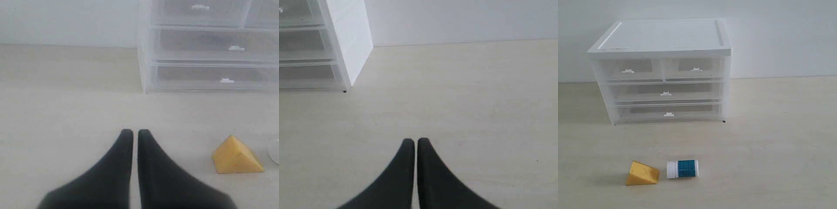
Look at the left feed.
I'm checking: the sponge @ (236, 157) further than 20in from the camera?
nope

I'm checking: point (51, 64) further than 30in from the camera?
nope

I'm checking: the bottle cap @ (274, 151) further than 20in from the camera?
nope

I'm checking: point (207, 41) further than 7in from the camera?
yep

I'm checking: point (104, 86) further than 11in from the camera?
yep

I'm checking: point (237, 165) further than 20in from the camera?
nope

